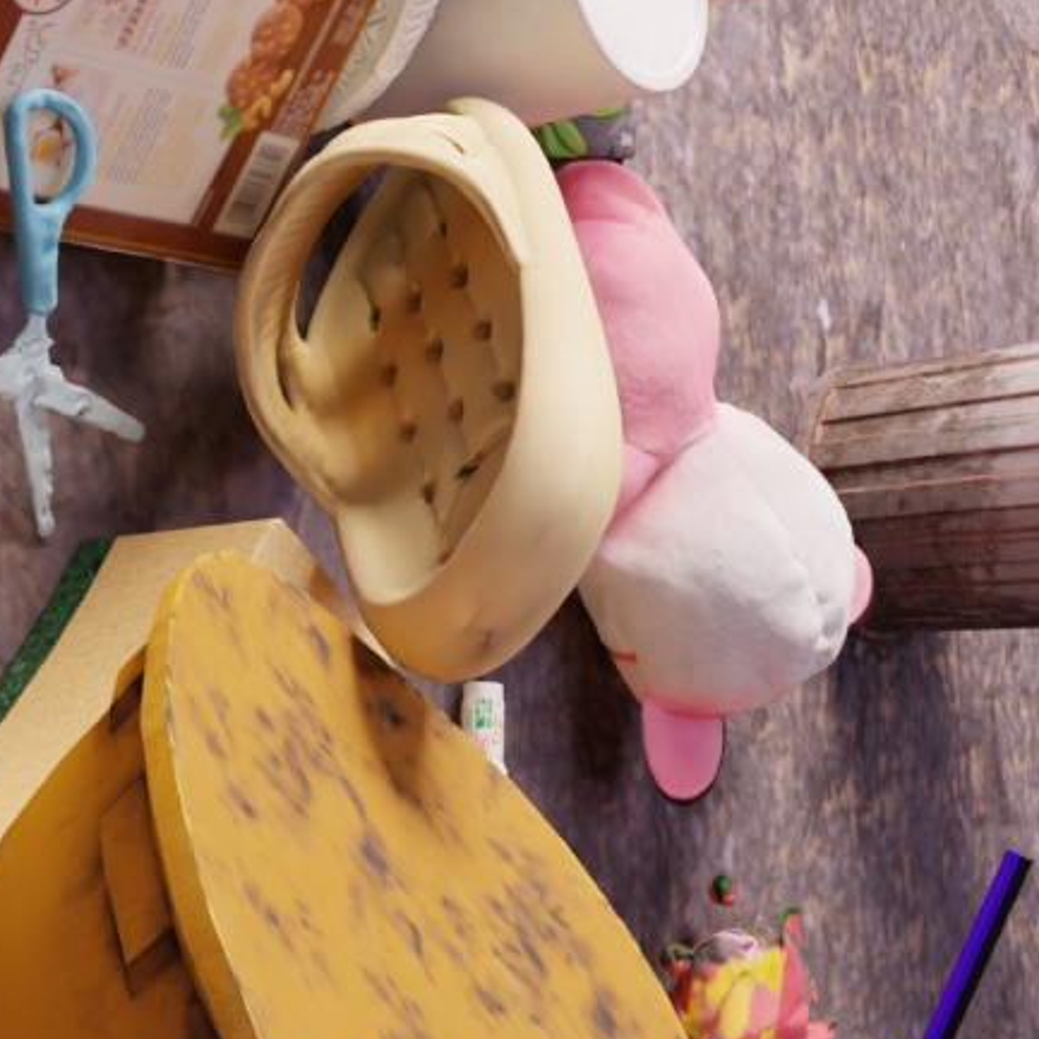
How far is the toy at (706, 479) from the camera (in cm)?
77.7
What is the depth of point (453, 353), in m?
0.56
